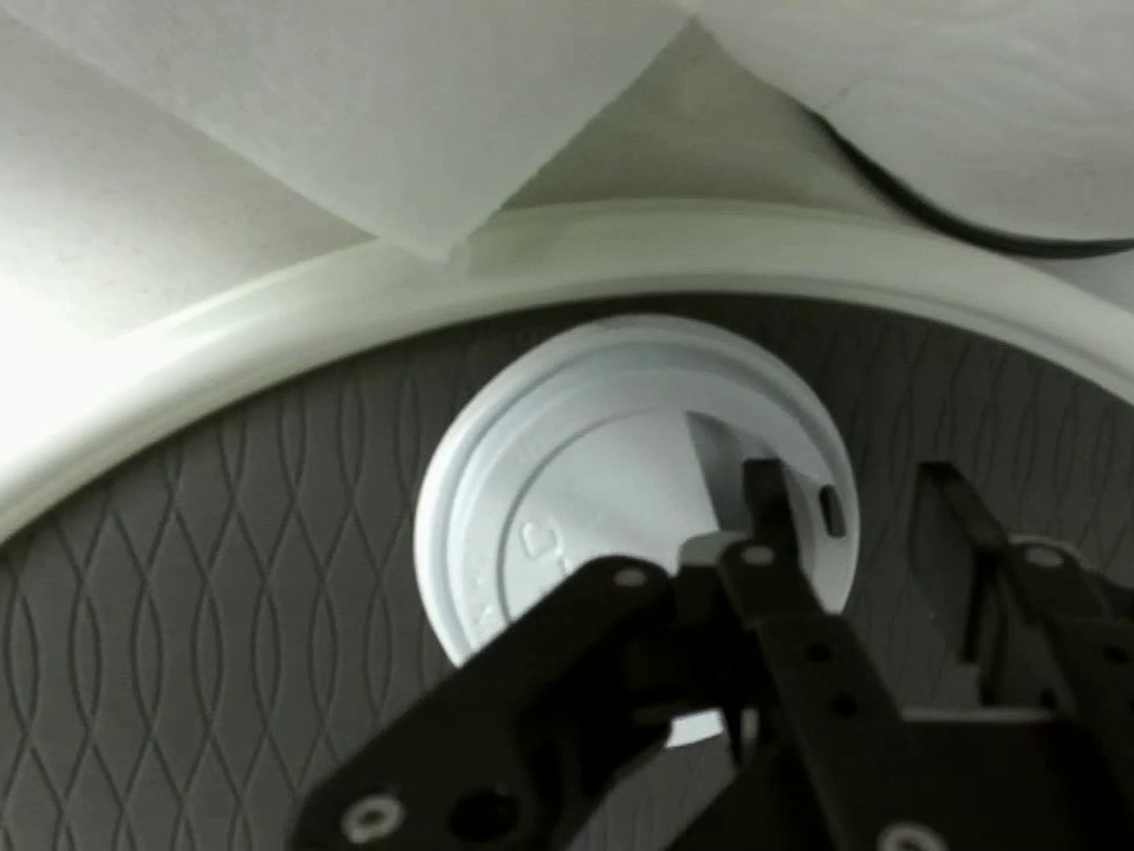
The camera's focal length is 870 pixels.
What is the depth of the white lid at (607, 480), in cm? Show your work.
Real size ≈ 8.4 cm
Edges: (416, 508), (844, 447)
Apparent size = √((844 - 416)² + (508 - 447)²) = 432 px
Depth = focal length × real size / apparent size = 870 × 8.4 / 432 = 16.9 cm
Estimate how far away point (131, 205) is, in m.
0.165
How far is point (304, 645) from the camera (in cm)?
17.1
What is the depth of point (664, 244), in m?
0.168
